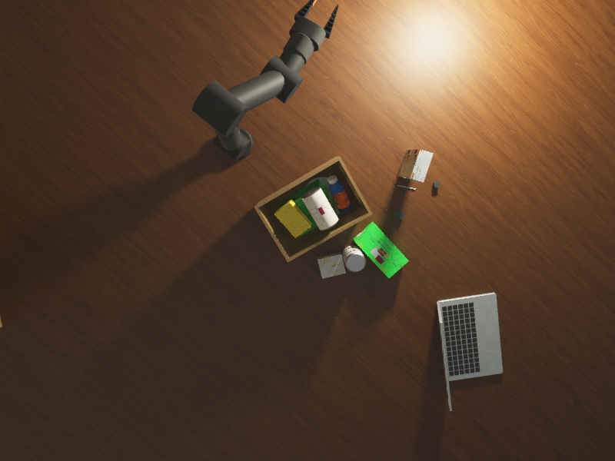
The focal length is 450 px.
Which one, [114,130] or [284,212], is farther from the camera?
[114,130]

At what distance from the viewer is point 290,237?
1.551 m

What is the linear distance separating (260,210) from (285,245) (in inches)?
6.68

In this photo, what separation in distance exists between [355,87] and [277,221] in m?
0.511

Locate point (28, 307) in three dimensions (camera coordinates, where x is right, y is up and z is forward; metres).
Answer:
(-0.979, -0.271, 1.586)

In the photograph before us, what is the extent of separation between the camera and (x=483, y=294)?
5.200 feet

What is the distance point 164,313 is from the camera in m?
1.594

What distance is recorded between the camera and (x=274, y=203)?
1.532 meters

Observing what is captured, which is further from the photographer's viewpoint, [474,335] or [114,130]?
[474,335]

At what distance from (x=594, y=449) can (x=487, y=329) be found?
0.656 m

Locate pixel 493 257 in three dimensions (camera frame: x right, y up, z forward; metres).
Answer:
(0.647, -0.095, 1.573)

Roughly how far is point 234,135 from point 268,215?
0.415 m

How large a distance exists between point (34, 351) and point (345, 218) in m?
1.205

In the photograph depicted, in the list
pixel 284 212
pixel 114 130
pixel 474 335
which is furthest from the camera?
pixel 474 335

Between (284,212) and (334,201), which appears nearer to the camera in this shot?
(284,212)

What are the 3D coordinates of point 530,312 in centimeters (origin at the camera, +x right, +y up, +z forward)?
(79.2, -29.1, 160.7)

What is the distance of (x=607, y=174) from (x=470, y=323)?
685mm

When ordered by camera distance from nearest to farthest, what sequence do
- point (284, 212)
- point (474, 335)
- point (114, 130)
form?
point (284, 212) → point (114, 130) → point (474, 335)

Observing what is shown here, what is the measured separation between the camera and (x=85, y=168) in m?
1.509

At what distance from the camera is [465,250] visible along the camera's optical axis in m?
1.568

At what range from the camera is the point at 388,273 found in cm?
151.4

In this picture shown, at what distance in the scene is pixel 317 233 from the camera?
5.007 feet

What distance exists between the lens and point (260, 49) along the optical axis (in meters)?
1.453
